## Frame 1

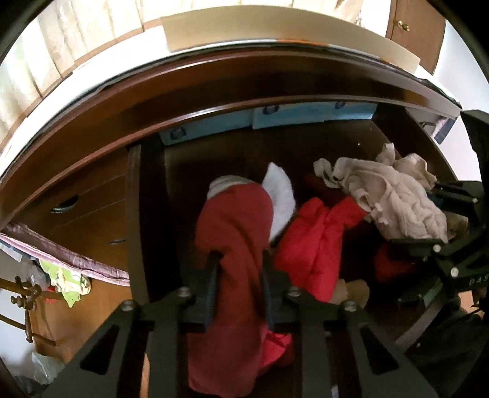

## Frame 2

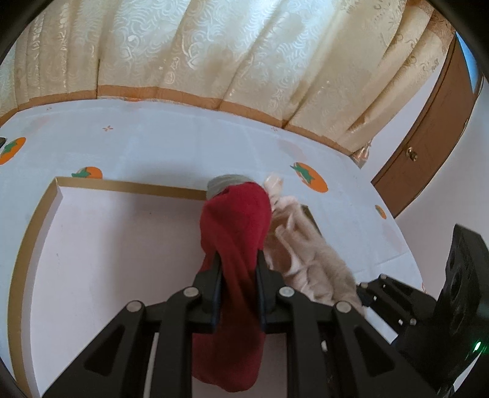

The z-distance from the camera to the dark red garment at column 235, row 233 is 11 cm.
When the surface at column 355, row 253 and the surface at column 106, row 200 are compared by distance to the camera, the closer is the surface at column 106, row 200.
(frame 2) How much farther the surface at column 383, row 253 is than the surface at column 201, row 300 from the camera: 21 cm.
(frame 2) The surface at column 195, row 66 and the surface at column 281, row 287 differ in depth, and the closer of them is the surface at column 281, row 287.
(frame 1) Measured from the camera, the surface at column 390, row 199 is 12 cm away.
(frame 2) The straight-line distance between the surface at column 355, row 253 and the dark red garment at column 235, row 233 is 24 cm.
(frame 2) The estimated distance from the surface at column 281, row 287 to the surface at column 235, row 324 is 3 cm.
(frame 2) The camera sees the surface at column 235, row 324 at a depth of 8 cm.
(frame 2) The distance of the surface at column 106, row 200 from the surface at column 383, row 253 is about 45 cm.
